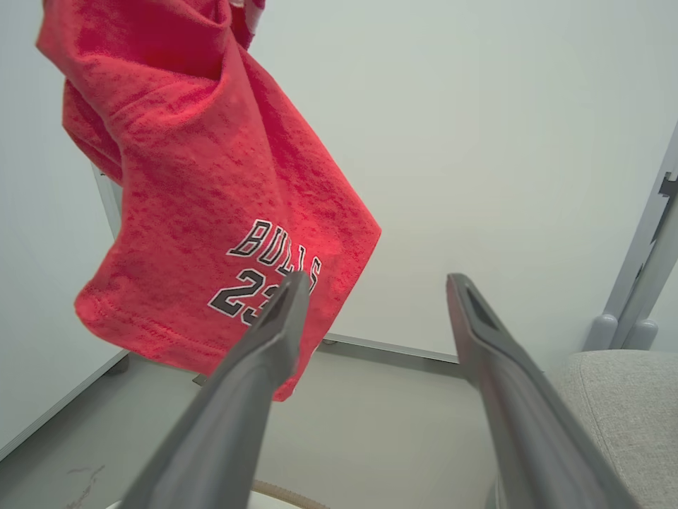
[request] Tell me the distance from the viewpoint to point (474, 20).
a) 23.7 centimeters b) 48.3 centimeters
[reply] b
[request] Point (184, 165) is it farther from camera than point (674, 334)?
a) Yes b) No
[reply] b
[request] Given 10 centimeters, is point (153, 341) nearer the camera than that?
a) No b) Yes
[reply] a
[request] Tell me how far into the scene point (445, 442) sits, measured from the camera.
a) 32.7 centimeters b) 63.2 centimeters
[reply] b
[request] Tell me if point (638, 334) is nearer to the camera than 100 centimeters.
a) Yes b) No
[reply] a
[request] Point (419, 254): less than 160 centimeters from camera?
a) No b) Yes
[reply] b
